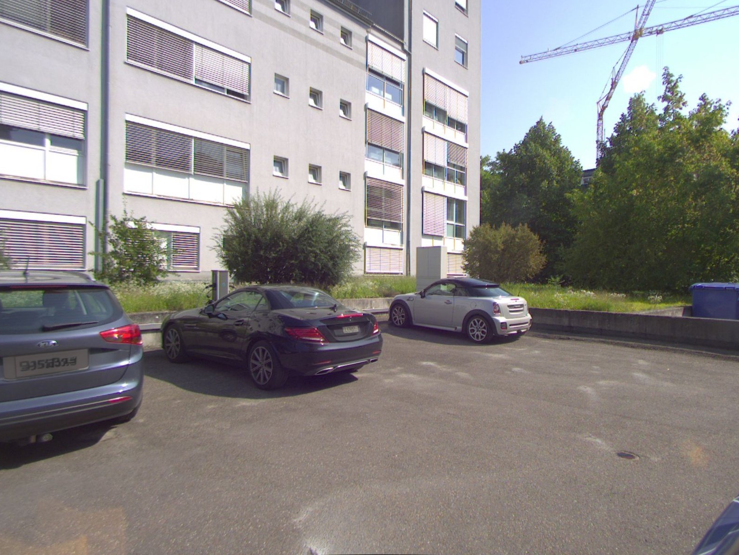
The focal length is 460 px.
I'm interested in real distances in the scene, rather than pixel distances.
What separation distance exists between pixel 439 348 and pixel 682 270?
1254 centimetres

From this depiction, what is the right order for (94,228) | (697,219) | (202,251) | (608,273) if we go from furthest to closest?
(608,273), (697,219), (202,251), (94,228)

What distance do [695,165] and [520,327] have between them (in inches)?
494

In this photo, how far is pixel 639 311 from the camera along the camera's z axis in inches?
388

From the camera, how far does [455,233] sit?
87.1ft

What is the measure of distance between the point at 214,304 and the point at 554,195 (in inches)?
1217

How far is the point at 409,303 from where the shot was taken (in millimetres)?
11591

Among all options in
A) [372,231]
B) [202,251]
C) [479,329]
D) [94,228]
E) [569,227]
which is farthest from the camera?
[569,227]

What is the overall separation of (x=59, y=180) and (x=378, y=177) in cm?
1270

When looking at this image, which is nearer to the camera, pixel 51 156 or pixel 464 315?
pixel 464 315

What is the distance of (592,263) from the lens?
751 inches

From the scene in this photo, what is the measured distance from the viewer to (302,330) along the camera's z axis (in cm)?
572

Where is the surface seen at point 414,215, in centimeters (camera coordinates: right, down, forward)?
(237, -308, 2366)

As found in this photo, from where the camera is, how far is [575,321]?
10945mm

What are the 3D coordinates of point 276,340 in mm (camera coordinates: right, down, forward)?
(-1155, 749, 5740)

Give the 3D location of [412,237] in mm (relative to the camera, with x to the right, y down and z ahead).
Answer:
(2198, -2009, 23536)

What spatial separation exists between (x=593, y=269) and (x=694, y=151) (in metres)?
6.95

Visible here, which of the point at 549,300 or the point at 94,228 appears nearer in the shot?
the point at 549,300

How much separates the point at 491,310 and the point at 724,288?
24.8 feet

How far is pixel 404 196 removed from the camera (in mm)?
23035

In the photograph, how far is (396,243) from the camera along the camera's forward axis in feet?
73.6

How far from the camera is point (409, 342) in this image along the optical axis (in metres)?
9.74

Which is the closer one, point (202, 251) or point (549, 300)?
point (549, 300)
